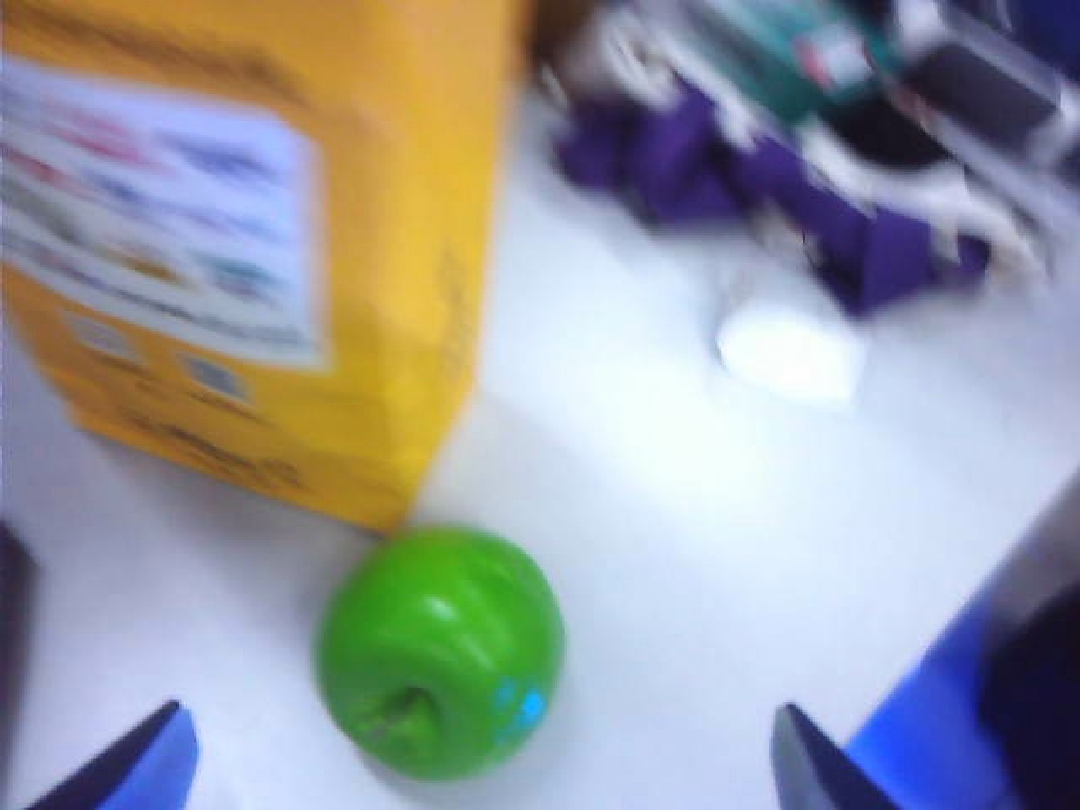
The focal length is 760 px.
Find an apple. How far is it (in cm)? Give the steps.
Location: (441, 648)
Edge pixels: (373, 755), (514, 544)
Span in the image = sqrt((514 - 373)^2 + (755 - 544)^2) = 254 px
Real span: about 7.9 cm
Distance from the camera = focal length * real span / span in the image = 760 * 7.9 / 254 = 23.6 cm
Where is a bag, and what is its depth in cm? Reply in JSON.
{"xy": [255, 237], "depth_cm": 19.3}
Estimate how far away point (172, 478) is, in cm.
32.9
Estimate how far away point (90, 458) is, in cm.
32.9
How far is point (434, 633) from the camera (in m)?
0.227
